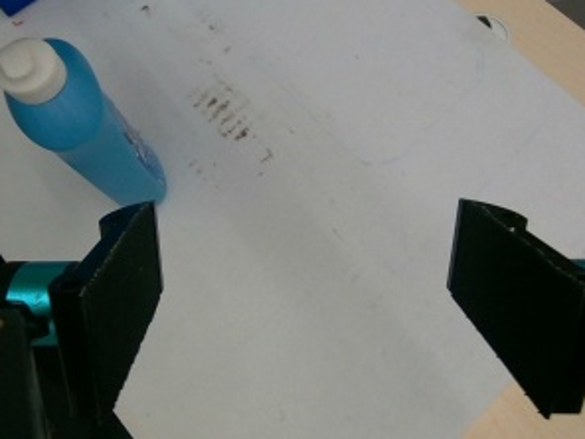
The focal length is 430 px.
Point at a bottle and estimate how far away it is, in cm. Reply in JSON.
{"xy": [68, 117], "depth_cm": 23.7}
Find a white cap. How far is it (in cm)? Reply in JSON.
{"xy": [28, 68], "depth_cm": 21.3}
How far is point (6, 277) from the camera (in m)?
0.075
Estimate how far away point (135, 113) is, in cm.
42.3
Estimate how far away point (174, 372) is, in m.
0.358
